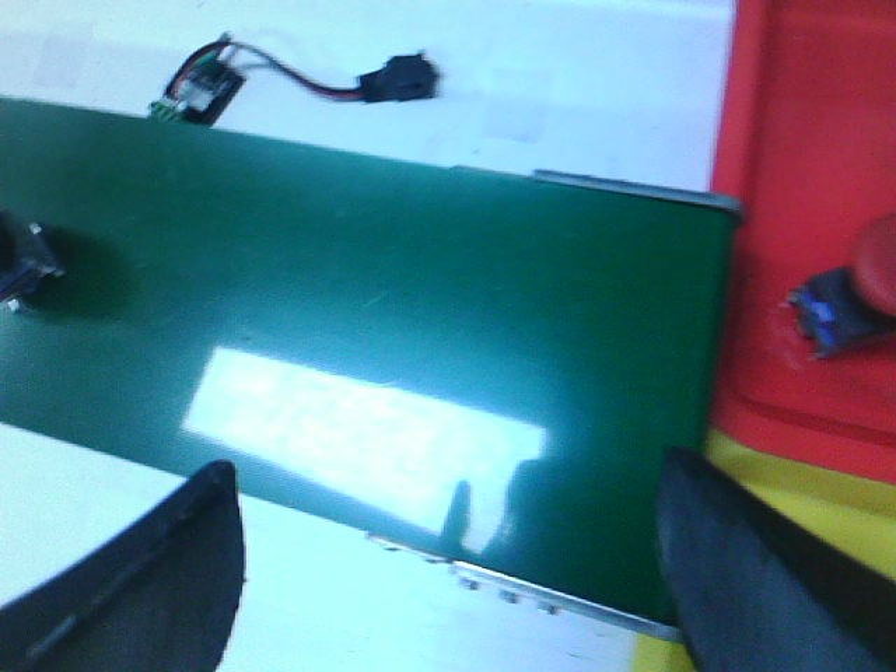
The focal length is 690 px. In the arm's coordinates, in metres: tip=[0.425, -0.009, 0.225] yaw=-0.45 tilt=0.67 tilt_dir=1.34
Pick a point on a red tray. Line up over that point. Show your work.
Red tray: at (807, 140)
Spot straight below the gripper: (526, 518)
Gap right in the picture ≈ 0.134 m
Gap up in the picture ≈ 0.169 m
Picture right, in the arm's axes = (cos(yaw), sin(yaw)) = (cos(-0.45), sin(-0.45)) = (0.900, -0.435)
Picture up, in the arm's axes = (-sin(yaw), cos(yaw)) = (0.435, 0.900)
Move = gap right × picture right + gap up × picture up = 0.134 × (0.900, -0.435) + 0.169 × (0.435, 0.900) = (0.194, 0.094) m
New position = tip + move = (0.425, -0.009) + (0.194, 0.094) = (0.619, 0.085) m
Distance to move = √(0.194² + 0.094²) = 0.216 m
Lined up to begin with (within 0.02 m)? 0.216 ≥ 0.02, so no
